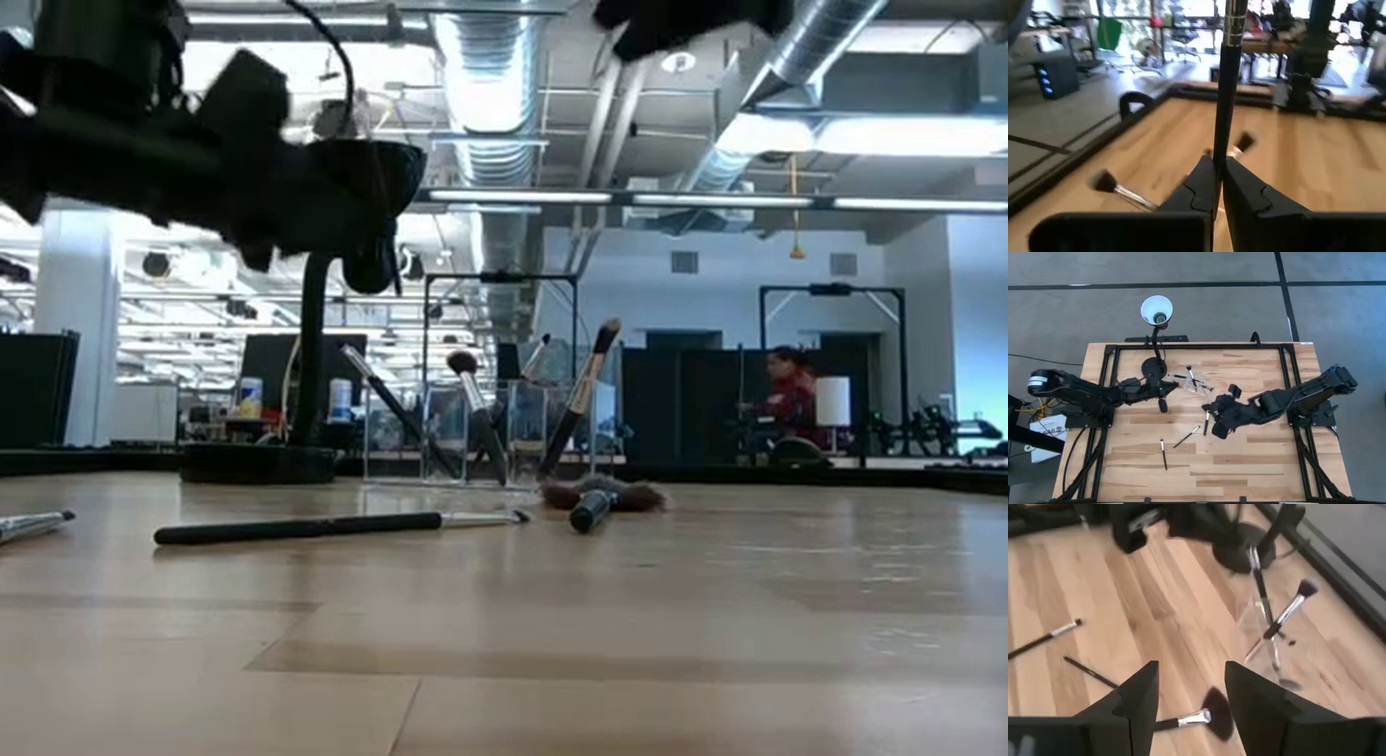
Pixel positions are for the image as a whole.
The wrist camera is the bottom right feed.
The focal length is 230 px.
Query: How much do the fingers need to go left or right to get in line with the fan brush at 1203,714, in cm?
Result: right by 3.5 cm
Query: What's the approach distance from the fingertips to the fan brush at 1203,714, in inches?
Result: about 6.2 in
